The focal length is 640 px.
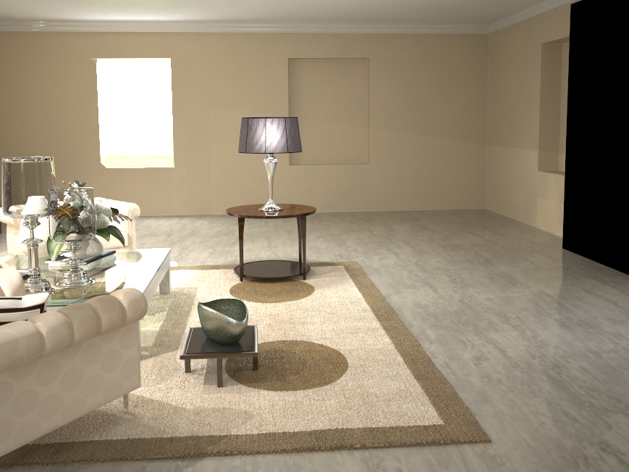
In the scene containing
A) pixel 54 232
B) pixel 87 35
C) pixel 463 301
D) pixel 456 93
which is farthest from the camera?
pixel 456 93

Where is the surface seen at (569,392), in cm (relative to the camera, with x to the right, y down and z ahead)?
(108, 66, 280)

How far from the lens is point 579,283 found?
4617mm

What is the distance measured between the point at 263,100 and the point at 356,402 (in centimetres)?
578

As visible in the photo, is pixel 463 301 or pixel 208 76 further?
pixel 208 76

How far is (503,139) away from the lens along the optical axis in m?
7.75

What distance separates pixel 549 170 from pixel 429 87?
1.98 metres

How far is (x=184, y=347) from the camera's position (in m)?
2.89

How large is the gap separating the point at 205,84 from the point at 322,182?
1.91 metres

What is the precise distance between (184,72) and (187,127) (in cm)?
67

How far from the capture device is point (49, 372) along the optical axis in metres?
2.09

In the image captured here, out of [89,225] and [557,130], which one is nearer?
[89,225]

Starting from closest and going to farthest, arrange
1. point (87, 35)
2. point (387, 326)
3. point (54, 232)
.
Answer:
point (54, 232) < point (387, 326) < point (87, 35)

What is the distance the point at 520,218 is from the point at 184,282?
430cm

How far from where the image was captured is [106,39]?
7588 millimetres

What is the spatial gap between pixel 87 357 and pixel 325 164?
20.4 feet

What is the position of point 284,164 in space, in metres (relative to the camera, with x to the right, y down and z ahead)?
(-0.38, -0.90, 8.07)

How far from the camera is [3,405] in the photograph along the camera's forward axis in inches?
76.8

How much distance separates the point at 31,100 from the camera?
25.0ft

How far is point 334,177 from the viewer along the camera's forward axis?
8158 millimetres

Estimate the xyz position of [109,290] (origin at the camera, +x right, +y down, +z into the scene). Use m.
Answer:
(-2.14, 0.56, 6.72)

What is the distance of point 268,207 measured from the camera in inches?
186

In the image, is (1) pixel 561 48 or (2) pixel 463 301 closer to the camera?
(2) pixel 463 301
